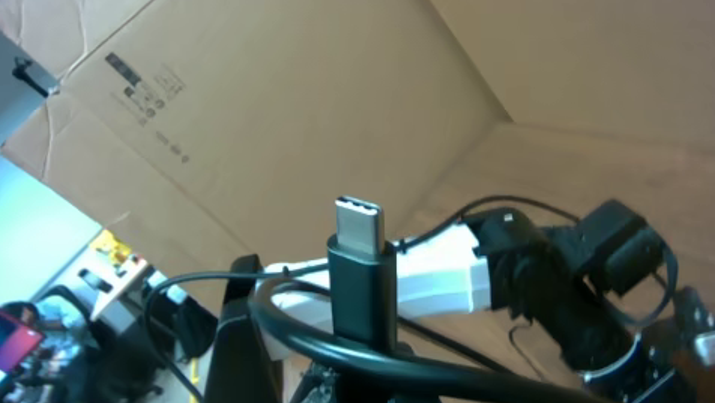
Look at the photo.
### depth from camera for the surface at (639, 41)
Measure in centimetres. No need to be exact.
62 cm or so.

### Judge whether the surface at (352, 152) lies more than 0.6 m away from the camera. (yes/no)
Yes

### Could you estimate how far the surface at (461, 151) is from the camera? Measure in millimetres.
It's about 1132 mm away.

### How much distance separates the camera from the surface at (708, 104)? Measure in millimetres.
About 605 mm from the camera.

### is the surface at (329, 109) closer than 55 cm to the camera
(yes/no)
No

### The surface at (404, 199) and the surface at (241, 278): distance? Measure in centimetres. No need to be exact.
That's roughly 73 cm.

